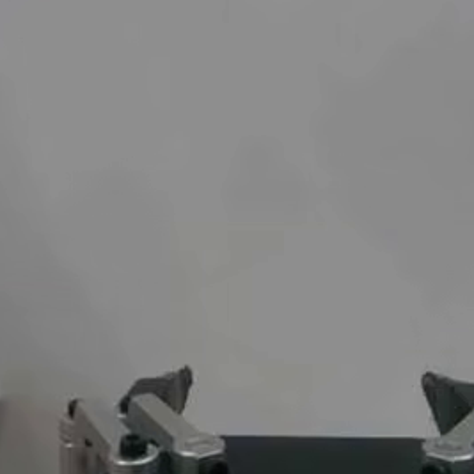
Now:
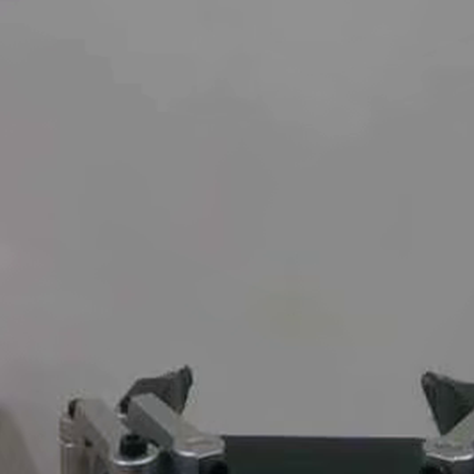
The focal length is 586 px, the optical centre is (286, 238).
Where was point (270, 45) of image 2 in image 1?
[266, 39]
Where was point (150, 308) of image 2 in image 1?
[151, 298]
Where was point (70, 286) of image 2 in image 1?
[73, 278]
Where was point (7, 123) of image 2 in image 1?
[10, 119]
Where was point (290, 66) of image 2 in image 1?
[285, 59]
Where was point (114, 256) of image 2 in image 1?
[116, 248]
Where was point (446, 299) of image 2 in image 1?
[441, 286]
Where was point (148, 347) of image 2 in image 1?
[150, 336]
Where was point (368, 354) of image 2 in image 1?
[365, 340]
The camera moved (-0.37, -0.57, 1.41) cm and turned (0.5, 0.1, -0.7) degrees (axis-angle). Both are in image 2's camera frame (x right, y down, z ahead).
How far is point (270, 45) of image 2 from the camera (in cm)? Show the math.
Match in image 1: (266, 39)
Lens distortion: small
With the camera's turn undone = (266, 39) rotated by (-0.5, -0.1, 0.7) degrees = (267, 44)
Disparity in x = 267 - 270 = -3 px, too small to triangulate
Estimated depth: about 64.7 cm
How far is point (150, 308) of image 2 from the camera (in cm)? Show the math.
Match in image 1: (151, 298)
Lens distortion: small
With the camera's turn undone = (151, 298) rotated by (-0.5, -0.1, 0.7) degrees = (149, 302)
Disparity in y = 302 - 308 = -6 px, too small to triangulate
Estimated depth: about 67.5 cm
